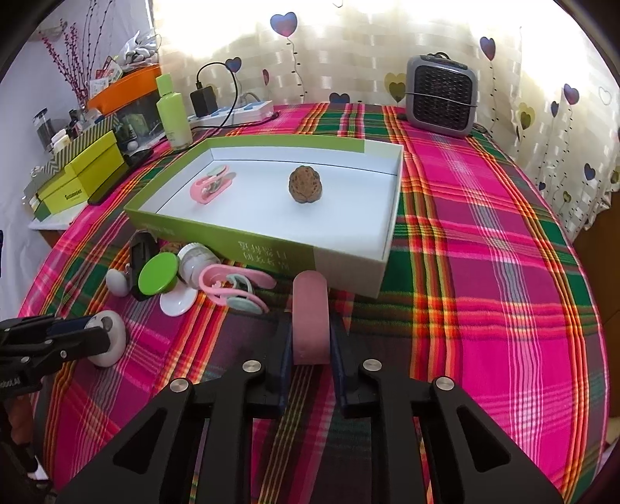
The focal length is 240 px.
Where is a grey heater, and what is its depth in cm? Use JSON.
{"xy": [441, 96], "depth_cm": 25.7}
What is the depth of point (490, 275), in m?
0.136
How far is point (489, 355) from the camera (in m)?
0.102
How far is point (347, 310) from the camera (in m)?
0.136
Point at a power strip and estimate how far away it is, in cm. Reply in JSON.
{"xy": [231, 112], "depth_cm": 39.7}
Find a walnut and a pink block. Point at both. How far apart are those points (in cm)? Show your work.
Walnut: pixel (305, 184), depth ≈ 18.7 cm
Pink block: pixel (310, 317), depth ≈ 11.3 cm
Gap in the image plane ≈ 8.9 cm
Depth gap = 18.7 - 11.3 = 7.4 cm
Straight-line distance = sqrt(gap in the image plane^2 + depth gap^2) = sqrt(8.9^2 + 7.4^2) = 11.6 cm
